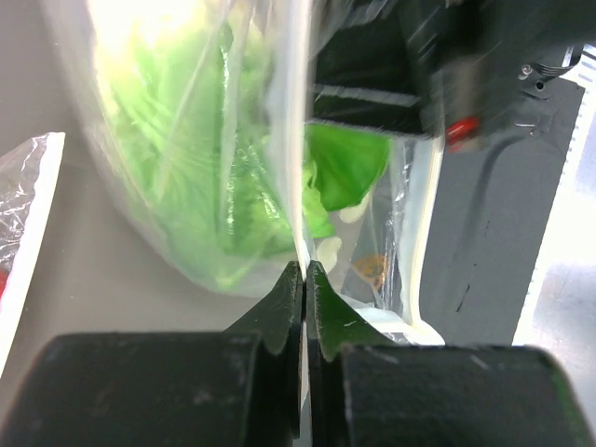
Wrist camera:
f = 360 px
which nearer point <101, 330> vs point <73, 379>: point <73, 379>
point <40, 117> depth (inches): 9.9
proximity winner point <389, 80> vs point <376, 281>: point <389, 80>
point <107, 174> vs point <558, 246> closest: point <107, 174>
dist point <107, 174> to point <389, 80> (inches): 8.4
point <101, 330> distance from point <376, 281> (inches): 8.1
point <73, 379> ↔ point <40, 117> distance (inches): 11.3
